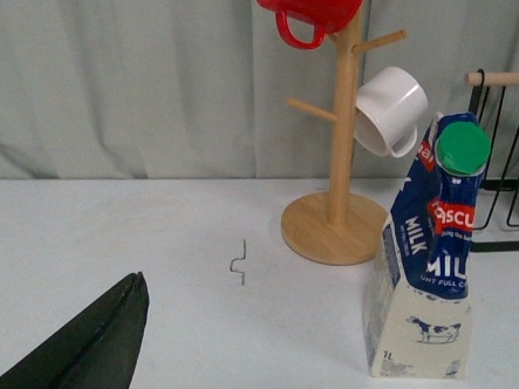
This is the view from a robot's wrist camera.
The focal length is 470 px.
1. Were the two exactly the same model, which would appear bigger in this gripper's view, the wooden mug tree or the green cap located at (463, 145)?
the green cap
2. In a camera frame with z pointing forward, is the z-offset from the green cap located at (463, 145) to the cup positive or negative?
positive
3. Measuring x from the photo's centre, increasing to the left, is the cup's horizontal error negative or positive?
negative
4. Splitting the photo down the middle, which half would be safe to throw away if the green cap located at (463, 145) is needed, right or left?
left
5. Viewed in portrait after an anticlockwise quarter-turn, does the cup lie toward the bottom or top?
top
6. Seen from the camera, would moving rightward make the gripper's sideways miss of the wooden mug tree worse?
no
